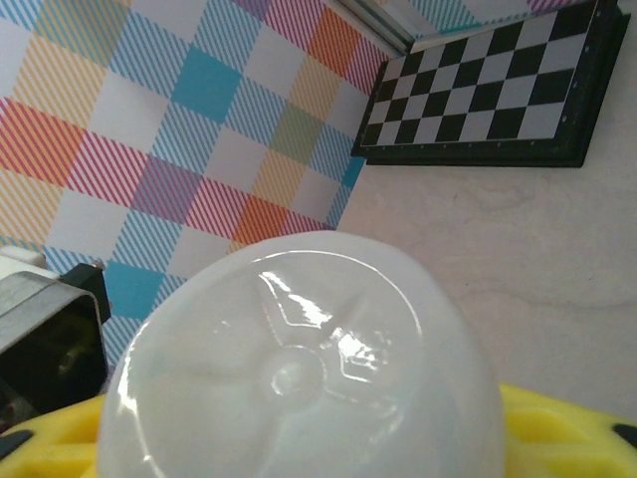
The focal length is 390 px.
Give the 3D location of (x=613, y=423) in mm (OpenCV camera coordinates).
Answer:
(49, 30, 64)

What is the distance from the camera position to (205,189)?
0.643 meters

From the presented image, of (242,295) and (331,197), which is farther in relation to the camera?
(331,197)

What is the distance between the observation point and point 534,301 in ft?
1.383

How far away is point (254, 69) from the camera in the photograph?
63.3 cm

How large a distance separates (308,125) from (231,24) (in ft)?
0.671

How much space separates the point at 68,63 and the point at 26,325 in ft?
1.774

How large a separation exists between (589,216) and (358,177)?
0.387m

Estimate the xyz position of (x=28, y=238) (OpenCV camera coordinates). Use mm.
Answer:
(-394, -3, 534)

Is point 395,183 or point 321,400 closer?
point 321,400

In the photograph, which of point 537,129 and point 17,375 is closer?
point 17,375

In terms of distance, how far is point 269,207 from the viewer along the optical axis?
71.3 centimetres

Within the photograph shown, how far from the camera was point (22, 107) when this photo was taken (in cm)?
49.4

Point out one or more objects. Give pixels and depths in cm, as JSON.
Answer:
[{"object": "checkerboard", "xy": [498, 90], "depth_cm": 48.5}]

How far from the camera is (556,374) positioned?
15.21 inches

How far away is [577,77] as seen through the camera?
41.2 cm

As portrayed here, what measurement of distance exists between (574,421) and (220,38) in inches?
25.83

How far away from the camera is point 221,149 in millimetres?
640
